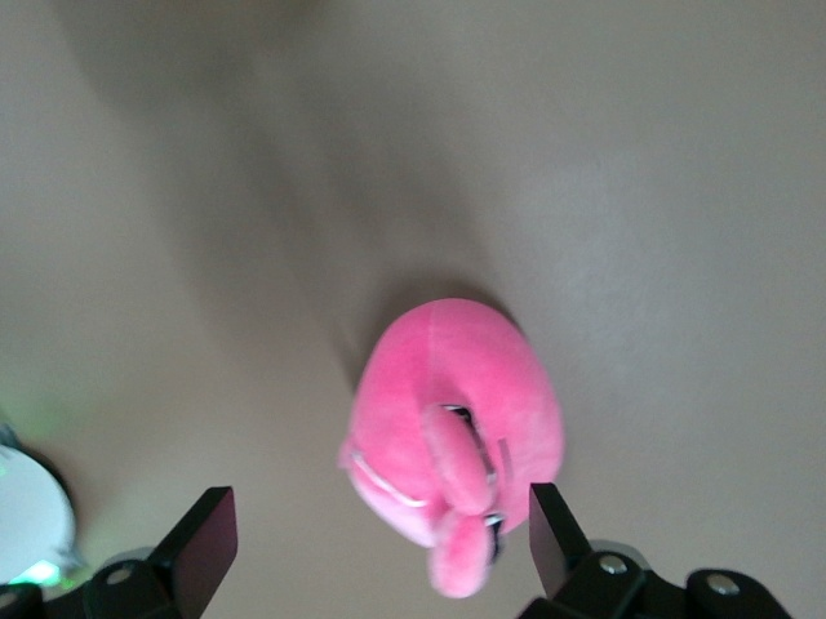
How far must the jaws travel forward to reach the level of the pink toy (mm)?
117 millimetres
The pink toy is on the left or the right of the end effector?
right
